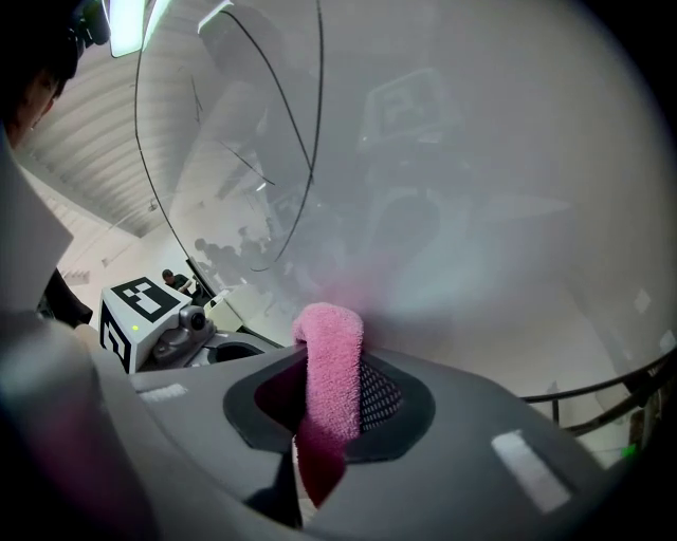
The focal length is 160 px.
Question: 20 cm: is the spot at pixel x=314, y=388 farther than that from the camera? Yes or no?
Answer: no

